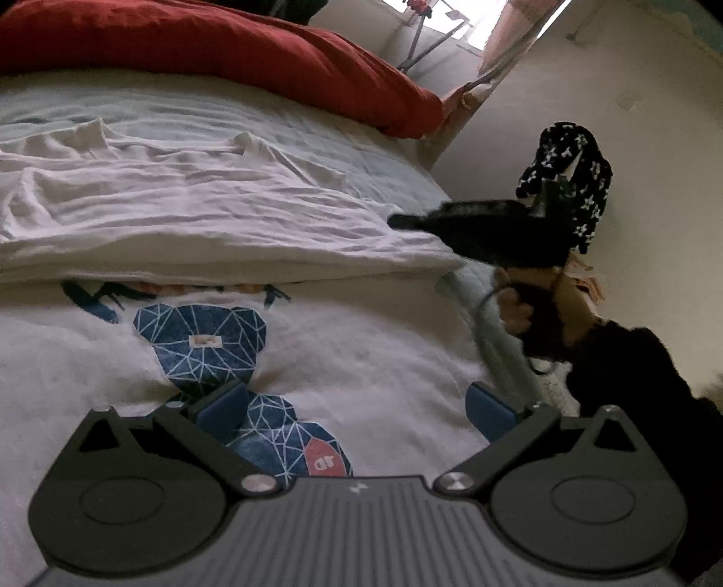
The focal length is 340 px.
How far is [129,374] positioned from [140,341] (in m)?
0.017

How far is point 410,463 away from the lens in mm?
167

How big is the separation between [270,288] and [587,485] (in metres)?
0.179

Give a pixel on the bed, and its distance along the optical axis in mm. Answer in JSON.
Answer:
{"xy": [384, 154], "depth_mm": 574}

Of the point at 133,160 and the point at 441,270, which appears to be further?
the point at 441,270

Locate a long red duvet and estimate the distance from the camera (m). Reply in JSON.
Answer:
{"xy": [226, 54], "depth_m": 0.389}

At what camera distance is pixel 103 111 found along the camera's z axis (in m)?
0.227

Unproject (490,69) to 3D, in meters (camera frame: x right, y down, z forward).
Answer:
(0.709, -1.260, 1.393)

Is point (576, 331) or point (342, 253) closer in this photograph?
point (342, 253)

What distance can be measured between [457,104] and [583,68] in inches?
30.60

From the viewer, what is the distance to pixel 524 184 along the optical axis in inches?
38.63

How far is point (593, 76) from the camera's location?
1.000 metres

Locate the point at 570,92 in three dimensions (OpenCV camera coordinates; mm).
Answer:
(986, -980, 1106)

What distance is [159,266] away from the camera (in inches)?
6.01

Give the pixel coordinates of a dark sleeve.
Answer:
(642,384)

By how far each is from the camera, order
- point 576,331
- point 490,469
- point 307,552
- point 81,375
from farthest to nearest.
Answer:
point 576,331
point 81,375
point 490,469
point 307,552

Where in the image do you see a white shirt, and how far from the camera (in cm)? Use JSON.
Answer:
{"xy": [316, 361], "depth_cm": 17.7}

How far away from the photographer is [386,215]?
35.4 cm

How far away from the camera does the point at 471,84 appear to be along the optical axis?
151.4cm

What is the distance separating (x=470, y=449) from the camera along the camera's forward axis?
0.198 meters

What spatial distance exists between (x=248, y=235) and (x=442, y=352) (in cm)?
16.0
